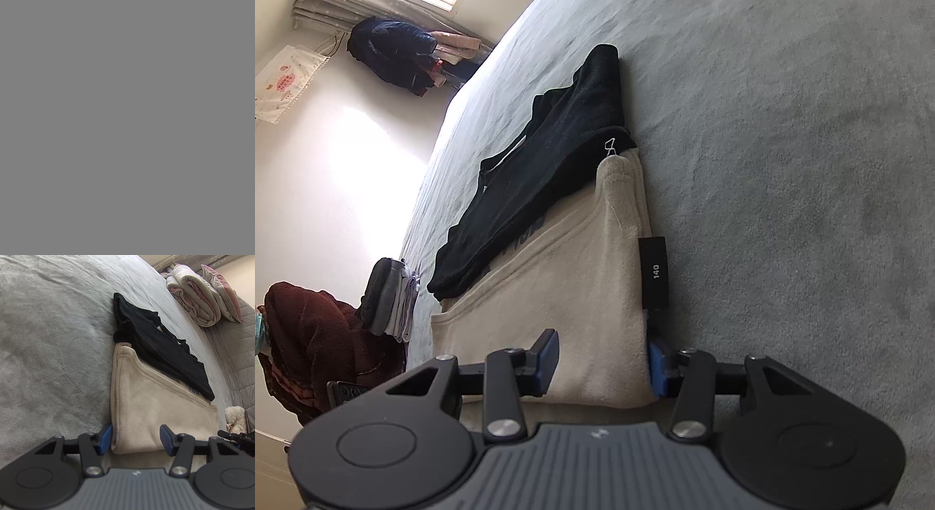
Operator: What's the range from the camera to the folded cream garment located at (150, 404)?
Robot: I'd estimate 19.9 cm.
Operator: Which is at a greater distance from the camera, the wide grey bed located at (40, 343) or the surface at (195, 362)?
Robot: My answer is the surface at (195, 362).
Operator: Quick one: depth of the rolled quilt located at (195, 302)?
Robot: 94.3 cm from the camera.
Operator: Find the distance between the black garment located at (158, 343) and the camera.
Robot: It's roughly 29.3 cm from the lens.
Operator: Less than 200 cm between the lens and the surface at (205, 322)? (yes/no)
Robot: Yes
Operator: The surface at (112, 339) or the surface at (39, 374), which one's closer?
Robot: Going with the surface at (39, 374).
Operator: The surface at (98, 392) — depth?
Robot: I'd estimate 15.8 cm.
